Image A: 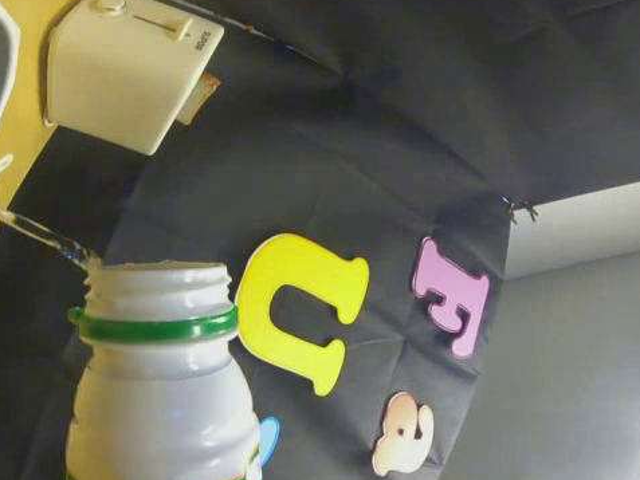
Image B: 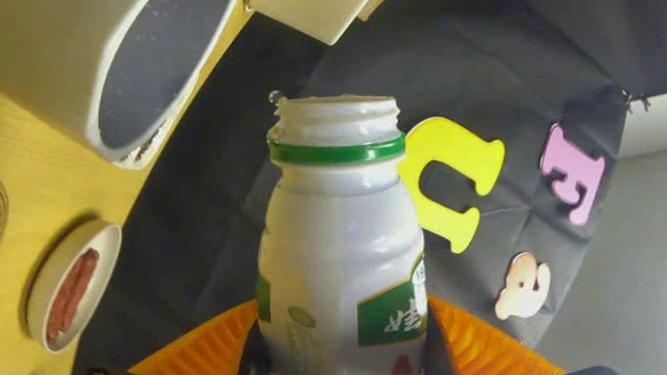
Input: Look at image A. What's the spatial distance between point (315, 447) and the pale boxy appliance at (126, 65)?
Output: approx. 0.934 metres
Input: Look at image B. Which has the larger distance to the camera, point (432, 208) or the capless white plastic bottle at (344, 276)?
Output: point (432, 208)
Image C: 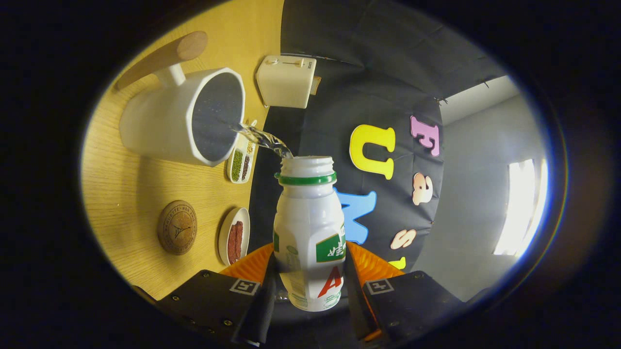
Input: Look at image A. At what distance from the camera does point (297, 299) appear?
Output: approx. 0.998 metres
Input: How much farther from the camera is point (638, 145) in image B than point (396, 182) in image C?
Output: 0.697 metres
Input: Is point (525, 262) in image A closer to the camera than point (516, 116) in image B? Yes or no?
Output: no
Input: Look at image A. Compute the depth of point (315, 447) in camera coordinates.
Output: approx. 0.910 metres
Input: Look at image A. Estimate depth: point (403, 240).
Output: approx. 1.286 metres
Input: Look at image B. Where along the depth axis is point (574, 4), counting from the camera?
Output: approx. 0.882 metres
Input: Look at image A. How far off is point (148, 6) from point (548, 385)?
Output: approx. 2.131 metres
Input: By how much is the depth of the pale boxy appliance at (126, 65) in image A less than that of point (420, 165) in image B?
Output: 0.504 metres
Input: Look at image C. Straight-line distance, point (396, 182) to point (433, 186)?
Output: approx. 0.440 metres
